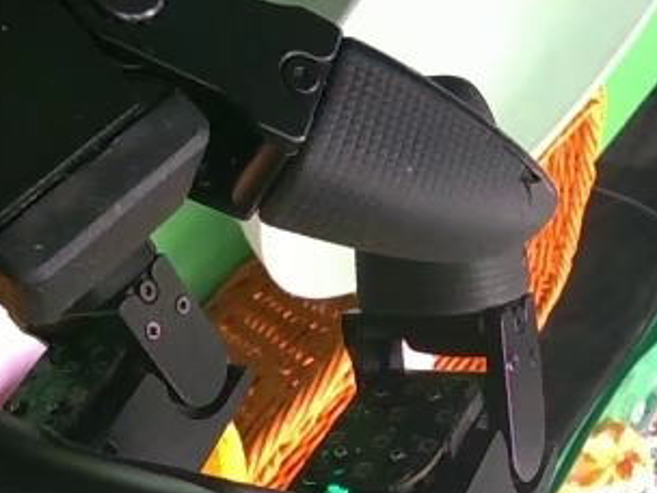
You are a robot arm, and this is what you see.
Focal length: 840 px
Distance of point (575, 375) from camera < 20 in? No.
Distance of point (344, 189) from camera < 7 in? Yes.
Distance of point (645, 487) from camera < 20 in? No.
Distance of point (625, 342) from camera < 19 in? No.
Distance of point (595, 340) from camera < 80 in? Yes.
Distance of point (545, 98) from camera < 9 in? No.
